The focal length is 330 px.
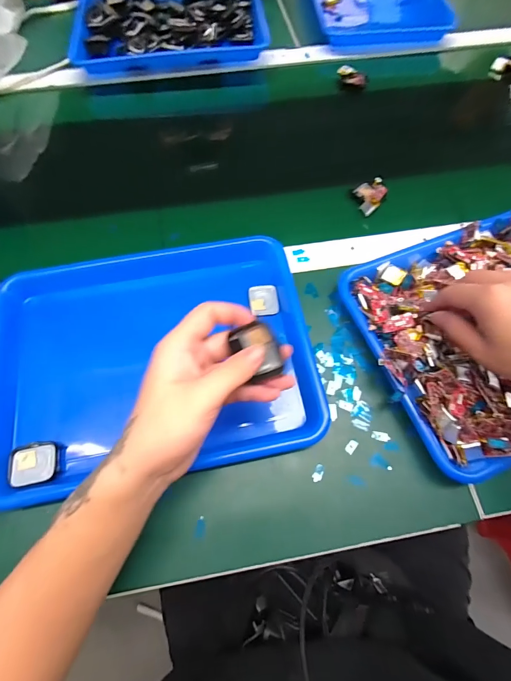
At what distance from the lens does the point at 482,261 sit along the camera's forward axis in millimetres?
382

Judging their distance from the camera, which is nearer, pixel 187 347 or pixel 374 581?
pixel 187 347

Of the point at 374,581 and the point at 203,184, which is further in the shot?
the point at 203,184

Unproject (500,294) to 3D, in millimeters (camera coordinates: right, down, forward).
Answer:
(188, -35, 256)

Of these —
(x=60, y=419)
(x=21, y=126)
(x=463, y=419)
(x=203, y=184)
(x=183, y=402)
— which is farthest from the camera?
(x=203, y=184)

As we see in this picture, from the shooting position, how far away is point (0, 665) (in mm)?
211

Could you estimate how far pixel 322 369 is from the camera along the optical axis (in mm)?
373

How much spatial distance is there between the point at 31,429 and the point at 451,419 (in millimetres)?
464

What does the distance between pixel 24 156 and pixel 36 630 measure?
0.804 metres

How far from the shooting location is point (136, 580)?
0.932 ft

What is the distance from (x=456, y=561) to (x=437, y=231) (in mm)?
470

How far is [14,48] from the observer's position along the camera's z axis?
0.596 metres

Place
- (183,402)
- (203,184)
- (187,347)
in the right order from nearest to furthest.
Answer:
(183,402) → (187,347) → (203,184)

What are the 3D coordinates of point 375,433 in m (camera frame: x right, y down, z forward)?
(0.125, 0.096, 0.348)

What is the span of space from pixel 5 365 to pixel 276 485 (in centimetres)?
31.0

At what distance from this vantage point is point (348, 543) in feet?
1.021

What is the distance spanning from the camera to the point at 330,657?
0.317m

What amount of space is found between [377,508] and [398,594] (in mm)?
164

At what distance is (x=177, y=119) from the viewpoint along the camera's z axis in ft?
2.591

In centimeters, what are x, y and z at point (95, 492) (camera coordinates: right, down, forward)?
(-10.2, 9.7, 21.4)

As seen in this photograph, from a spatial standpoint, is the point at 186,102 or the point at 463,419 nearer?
the point at 463,419

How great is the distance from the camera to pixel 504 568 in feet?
2.751

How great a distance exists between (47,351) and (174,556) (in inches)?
11.07
